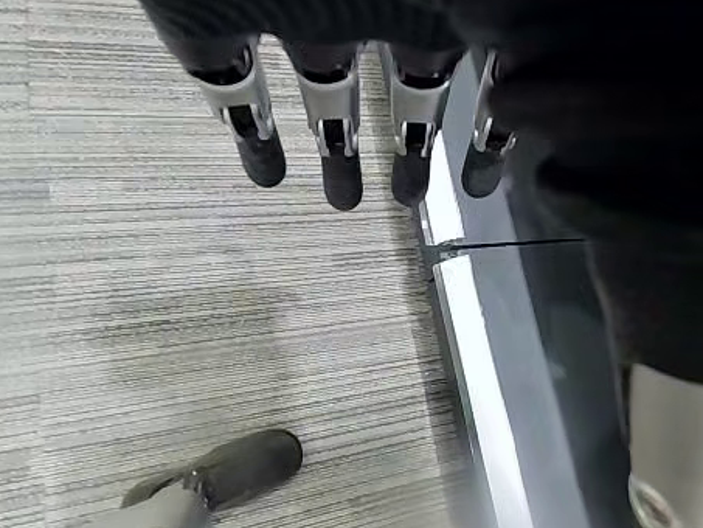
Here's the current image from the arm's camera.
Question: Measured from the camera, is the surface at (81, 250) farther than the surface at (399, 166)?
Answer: yes

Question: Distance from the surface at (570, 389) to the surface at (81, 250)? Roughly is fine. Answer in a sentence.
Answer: The distance is about 522 mm.

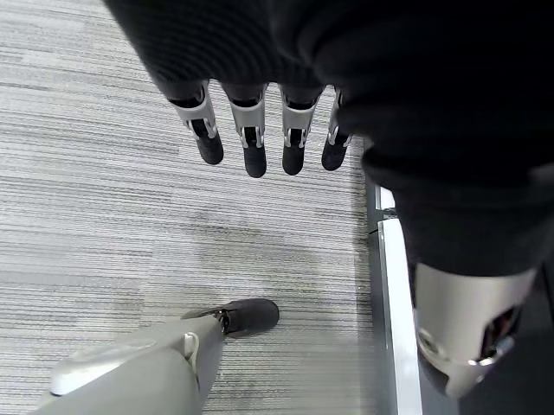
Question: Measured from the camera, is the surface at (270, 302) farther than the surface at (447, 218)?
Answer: yes

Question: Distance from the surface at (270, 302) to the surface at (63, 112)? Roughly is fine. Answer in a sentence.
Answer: The distance is about 555 mm.

